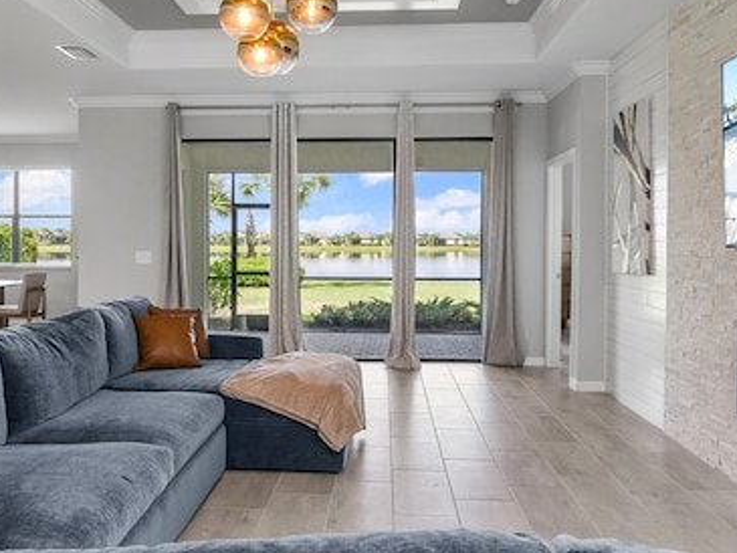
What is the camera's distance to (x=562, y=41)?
4.61 meters

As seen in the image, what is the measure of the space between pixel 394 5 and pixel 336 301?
13.4 ft

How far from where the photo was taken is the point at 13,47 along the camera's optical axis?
4.64 metres

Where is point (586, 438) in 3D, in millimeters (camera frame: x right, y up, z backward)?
(1397, -1038, -4009)

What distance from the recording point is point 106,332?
11.3 ft

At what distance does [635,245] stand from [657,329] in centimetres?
67

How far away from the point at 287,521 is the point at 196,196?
481 centimetres

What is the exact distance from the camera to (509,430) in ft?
13.6

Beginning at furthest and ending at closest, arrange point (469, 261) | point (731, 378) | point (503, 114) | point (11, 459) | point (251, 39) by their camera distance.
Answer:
point (469, 261) > point (503, 114) > point (731, 378) > point (251, 39) > point (11, 459)

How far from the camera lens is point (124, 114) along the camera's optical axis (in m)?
6.36

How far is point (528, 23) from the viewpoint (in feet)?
16.8

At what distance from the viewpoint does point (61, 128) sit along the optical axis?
27.3ft

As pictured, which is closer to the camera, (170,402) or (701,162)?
(170,402)

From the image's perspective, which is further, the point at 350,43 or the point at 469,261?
the point at 469,261

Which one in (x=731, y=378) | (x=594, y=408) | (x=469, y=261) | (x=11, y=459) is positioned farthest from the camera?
(x=469, y=261)

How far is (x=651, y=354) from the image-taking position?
14.6ft

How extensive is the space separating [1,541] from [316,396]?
1877 mm

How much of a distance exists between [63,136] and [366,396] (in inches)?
272

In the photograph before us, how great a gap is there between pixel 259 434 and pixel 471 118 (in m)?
4.31

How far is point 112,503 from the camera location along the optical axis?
6.17 feet

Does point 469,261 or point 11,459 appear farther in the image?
point 469,261

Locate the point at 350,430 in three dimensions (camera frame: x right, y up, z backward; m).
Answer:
(-0.10, -0.83, -3.31)

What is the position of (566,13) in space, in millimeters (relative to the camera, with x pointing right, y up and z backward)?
(1420, 1905, -4288)
